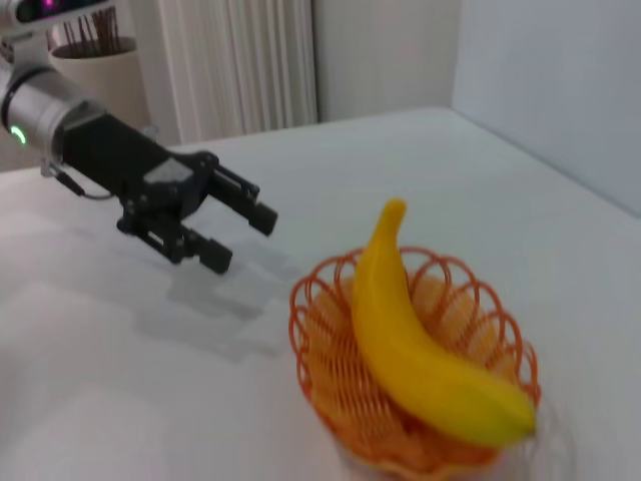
Question: What is the depth value of the basket at (321,371) (centimetres)? Round it. Say it as you would aloud.
Answer: thirty-four centimetres

Question: The spot at pixel (129,324) is it farther from camera than the banana at (411,351)?
Answer: yes

Question: What is the depth value of the spot at pixel (167,176) (centimetres)? Round it. Say it as you would aloud.
Answer: forty-two centimetres

Question: Seen from the camera, which is farther off, the spot at pixel (128,430) or the spot at pixel (312,94)?
Answer: the spot at pixel (312,94)

Question: Am I right that the spot at pixel (375,454) is closer to the camera than the spot at pixel (81,336), or not?
Answer: yes

